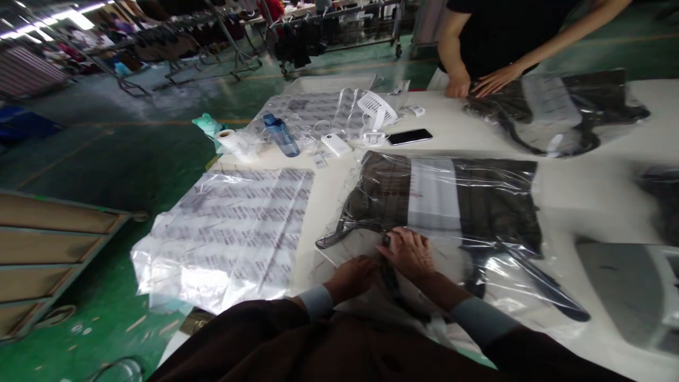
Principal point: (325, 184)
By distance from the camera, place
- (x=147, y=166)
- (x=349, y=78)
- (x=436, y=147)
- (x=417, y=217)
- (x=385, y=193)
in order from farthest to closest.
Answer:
(x=147, y=166), (x=349, y=78), (x=436, y=147), (x=385, y=193), (x=417, y=217)

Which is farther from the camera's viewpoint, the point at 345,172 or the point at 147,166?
the point at 147,166

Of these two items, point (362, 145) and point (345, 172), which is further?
point (362, 145)

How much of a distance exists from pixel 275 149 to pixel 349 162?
0.349 m

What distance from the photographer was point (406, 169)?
0.499 meters

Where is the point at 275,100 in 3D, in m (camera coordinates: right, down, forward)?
(-0.310, -0.688, 1.015)

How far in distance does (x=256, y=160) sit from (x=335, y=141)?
36.2 centimetres

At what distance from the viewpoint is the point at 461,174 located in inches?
18.51

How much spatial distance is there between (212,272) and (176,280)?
0.479ft

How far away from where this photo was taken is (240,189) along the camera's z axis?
2.099 ft

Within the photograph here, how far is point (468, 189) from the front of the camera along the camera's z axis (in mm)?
466

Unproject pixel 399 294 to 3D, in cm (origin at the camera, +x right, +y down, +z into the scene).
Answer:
(15.8, 31.7, 35.4)

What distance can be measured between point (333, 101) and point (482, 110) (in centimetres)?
67.0

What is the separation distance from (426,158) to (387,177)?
17.3 centimetres

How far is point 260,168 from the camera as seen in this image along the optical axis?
692 mm

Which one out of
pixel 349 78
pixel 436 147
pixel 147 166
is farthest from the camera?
pixel 147 166

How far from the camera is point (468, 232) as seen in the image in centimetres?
40.5

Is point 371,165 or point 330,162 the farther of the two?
point 330,162

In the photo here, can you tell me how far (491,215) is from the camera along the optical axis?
0.412 meters

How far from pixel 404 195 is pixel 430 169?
13.5 cm

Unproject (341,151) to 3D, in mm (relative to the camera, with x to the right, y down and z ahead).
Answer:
(62, -173, 648)

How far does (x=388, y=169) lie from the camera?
512mm

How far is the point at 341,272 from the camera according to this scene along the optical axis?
35.2 cm
